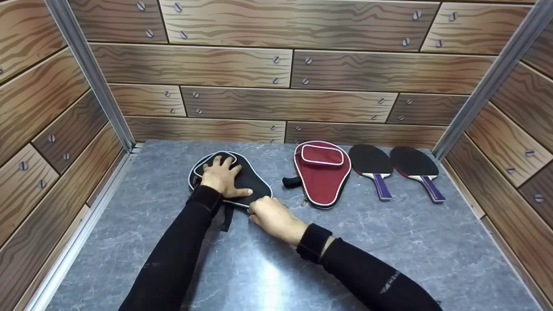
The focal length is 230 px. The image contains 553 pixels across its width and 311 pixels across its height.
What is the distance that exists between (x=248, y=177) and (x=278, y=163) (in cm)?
14.2

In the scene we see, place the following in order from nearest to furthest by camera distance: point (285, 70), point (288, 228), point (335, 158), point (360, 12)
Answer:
point (288, 228) < point (360, 12) < point (285, 70) < point (335, 158)

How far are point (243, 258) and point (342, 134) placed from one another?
0.56 meters

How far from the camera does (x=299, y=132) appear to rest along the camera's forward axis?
2.857 ft

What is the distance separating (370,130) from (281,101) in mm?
354

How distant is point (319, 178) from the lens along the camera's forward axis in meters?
0.76

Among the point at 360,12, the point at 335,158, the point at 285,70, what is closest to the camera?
the point at 360,12

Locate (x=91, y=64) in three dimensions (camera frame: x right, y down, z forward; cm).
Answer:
(-51.5, -25.1, 68.6)

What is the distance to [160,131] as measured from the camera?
0.88m

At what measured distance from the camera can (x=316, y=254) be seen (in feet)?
1.61

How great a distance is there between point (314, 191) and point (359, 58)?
41.5cm

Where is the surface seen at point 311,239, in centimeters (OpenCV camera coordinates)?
(9.4, 19.3, 51.0)

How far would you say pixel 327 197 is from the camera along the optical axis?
2.328 feet

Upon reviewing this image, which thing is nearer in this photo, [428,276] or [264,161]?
[428,276]

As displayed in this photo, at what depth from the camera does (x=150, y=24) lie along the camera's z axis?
2.054ft

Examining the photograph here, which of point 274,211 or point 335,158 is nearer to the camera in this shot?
point 274,211

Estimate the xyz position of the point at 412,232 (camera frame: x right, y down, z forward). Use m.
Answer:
(0.406, 0.231, 0.660)

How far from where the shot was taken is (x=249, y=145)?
35.15 inches

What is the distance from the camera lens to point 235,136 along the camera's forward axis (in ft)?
2.94

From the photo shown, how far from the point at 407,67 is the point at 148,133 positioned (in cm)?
90.7

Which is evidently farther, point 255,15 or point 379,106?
point 379,106

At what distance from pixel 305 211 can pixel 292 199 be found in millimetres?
55

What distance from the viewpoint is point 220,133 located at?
880 millimetres
